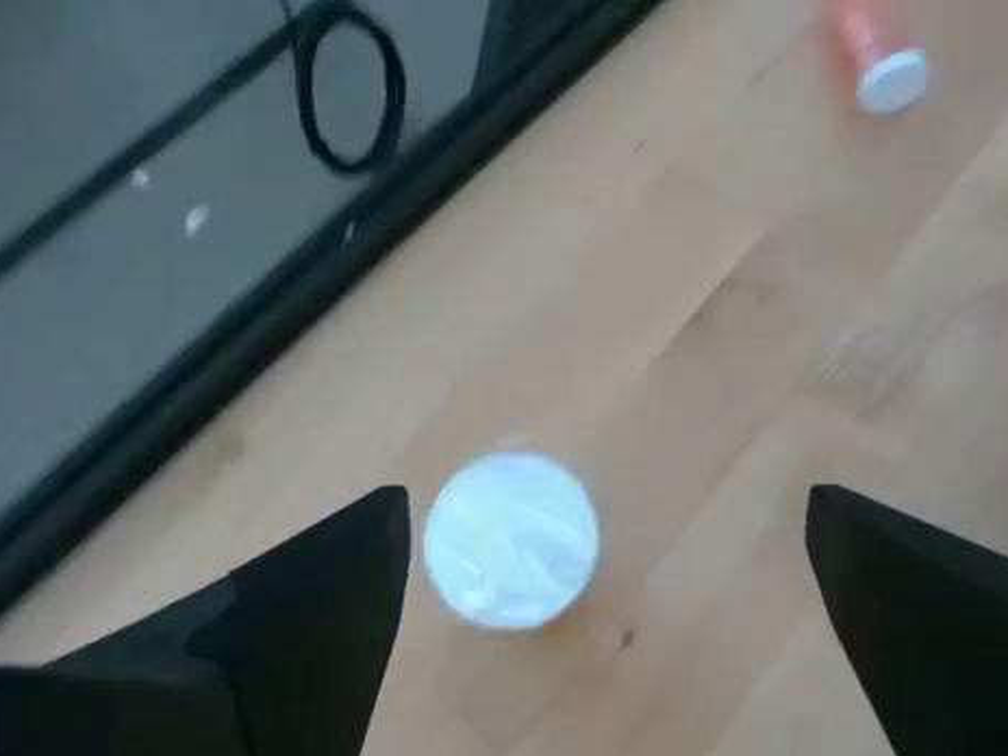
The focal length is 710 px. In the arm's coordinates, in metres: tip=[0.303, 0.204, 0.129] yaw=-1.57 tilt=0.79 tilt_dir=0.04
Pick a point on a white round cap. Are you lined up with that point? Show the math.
White round cap: at (511, 539)
Going straight down, the gripper lands at: (598, 629)
Error right in the image ≈ -0.023 m
Error up in the image ≈ 0.014 m
Image right, in the arm's axes = (cos(yaw), sin(yaw)) = (cos(-1.57), sin(-1.57)) = (0.001, -1.000)
Image up, in the arm's axes = (-sin(yaw), cos(yaw)) = (1.000, 0.001)
Move = error right × image right + error up × image up = -0.023 × (0.001, -1.000) + 0.014 × (1.000, 0.001) = (0.014, 0.023) m
New position = tip + move = (0.303, 0.204) + (0.014, 0.023) = (0.317, 0.227) m
Length of the move = √(0.014² + 0.023²) = 0.027 m
Lined up (within 0.02 m)? 0.027 ≥ 0.02, so no
